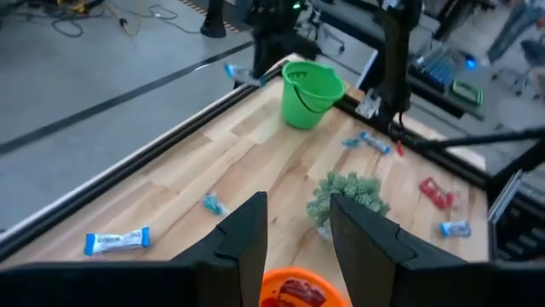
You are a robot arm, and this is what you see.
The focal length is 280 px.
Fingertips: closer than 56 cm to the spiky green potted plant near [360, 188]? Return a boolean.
true
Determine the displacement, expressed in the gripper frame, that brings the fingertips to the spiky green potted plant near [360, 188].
right by 13.7 cm, down by 16.0 cm, forward by 33.5 cm
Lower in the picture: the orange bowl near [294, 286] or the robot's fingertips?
the orange bowl near [294, 286]
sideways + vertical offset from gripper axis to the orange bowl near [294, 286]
right by 1.5 cm, down by 23.3 cm
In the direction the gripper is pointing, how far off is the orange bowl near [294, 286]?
about 18.8 cm
